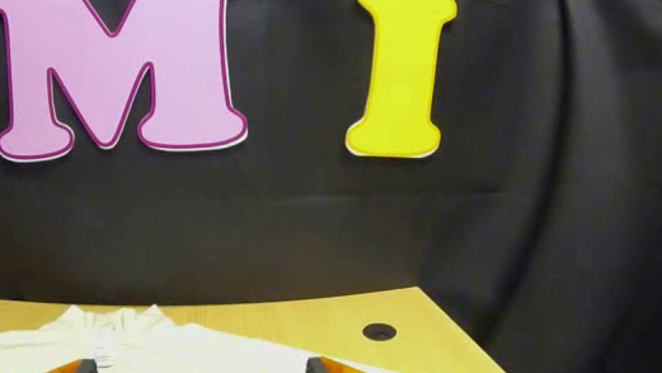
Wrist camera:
Which is the more distant of pixel [182, 312] and pixel [482, 250]? -> pixel [482, 250]
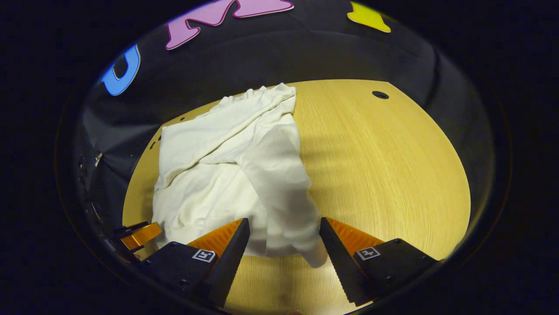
Which is the more distant of pixel [279, 127] and pixel [199, 134]? -> pixel [199, 134]
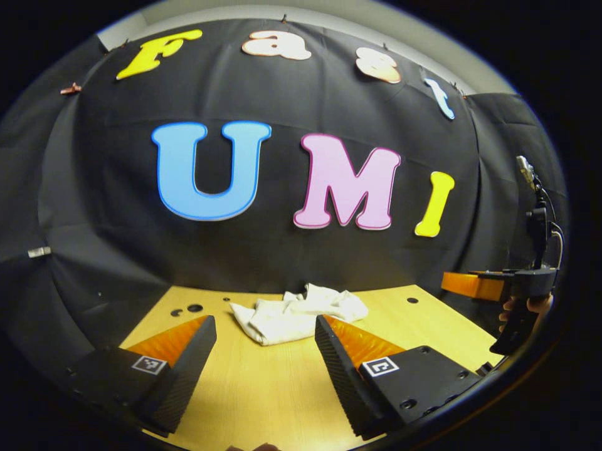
Which is the more distant of pixel [382, 298] and pixel [120, 246]? -> pixel [382, 298]
